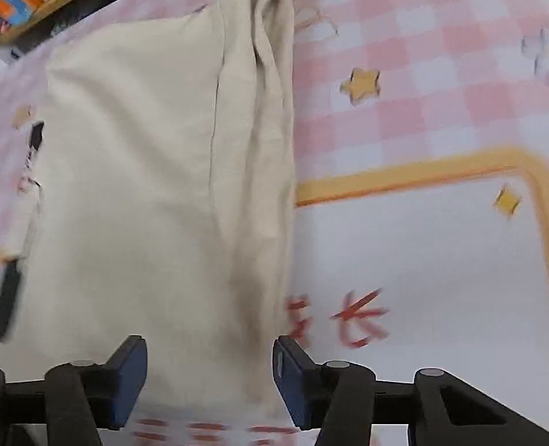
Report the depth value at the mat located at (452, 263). 0.185 metres.
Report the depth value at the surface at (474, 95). 0.214 metres.
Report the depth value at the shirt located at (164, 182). 0.265 metres.
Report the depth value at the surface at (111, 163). 0.294 metres.
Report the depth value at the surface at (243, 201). 0.231 metres.
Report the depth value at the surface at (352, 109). 0.243 metres.
